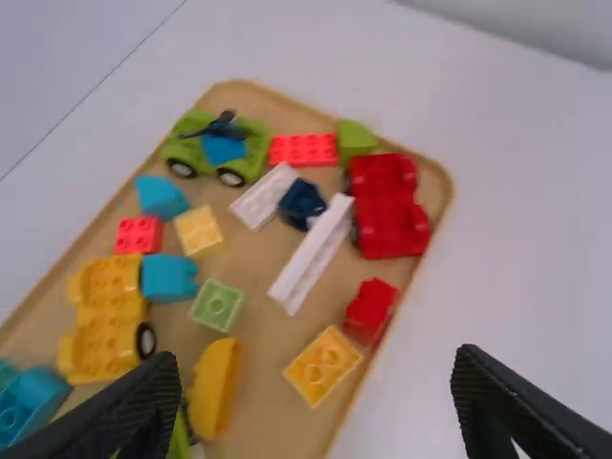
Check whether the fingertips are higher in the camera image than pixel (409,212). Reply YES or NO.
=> NO.
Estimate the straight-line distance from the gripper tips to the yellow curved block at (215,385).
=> Distance is 18.3 centimeters.
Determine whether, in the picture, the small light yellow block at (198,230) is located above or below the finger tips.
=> In the picture, the small light yellow block at (198,230) is above the finger tips.
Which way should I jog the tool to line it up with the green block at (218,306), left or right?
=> Left for the green block at (218,306).
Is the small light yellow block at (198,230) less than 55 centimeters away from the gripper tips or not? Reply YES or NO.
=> YES
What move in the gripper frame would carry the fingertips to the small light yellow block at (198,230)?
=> Move 9.8 centimeters to the left, 6.4 centimeters down and 21.3 centimeters forward.
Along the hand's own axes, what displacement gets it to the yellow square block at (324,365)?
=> The fingertips will meet the yellow square block at (324,365) after a gripper-frame move of 0.7 centimeters to the right, 12.7 centimeters down and 12.5 centimeters forward.
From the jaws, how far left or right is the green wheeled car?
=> 5.7 centimeters to the left or so.
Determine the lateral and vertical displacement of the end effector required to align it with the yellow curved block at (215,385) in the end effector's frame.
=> The alignment correction needed for the yellow curved block at (215,385) in the tool frame is 6.7 centimeters to the left and 13.0 centimeters down.
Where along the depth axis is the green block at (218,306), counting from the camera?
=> Roughly 28.7 centimeters.
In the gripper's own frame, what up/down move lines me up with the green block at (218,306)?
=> The gripper's vertical error to the green block at (218,306), expressed in its own frame, is 10.4 centimeters down.
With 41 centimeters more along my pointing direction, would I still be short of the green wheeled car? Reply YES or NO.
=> NO
